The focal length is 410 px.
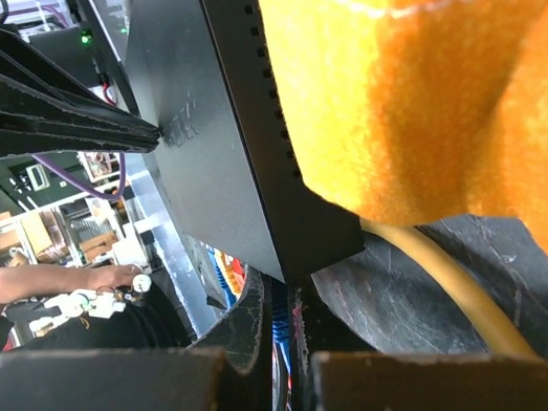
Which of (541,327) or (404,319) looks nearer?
(541,327)

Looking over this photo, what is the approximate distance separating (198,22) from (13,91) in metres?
0.09

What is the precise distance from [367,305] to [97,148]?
13.1 centimetres

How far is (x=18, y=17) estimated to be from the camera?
0.70 meters

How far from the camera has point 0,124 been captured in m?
0.15

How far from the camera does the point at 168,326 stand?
3.252 ft

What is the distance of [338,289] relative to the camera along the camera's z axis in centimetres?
15.4

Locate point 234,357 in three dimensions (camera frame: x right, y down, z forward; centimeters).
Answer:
(-0.7, 2.6, 7.1)

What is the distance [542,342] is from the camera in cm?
7.7

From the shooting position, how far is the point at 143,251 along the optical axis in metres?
1.06

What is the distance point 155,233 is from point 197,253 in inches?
15.20

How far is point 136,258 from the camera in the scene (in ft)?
3.52

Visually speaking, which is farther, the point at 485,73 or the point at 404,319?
the point at 404,319

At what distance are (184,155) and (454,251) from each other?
110 mm

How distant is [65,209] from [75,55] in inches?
142.05

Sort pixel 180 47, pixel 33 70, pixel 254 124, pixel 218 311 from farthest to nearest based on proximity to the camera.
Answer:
pixel 218 311
pixel 33 70
pixel 180 47
pixel 254 124

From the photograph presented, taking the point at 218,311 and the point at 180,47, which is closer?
the point at 180,47

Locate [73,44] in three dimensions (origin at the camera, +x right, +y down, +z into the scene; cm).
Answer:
(-20.7, -16.6, 43.3)

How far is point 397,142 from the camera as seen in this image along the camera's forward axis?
0.05 m

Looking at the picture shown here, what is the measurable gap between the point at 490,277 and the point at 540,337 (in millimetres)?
14

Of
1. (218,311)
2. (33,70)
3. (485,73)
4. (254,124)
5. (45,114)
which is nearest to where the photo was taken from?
(485,73)

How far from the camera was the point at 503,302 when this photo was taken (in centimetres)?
8.2

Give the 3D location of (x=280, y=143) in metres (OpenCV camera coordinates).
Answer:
(0.002, -0.015, 0.099)
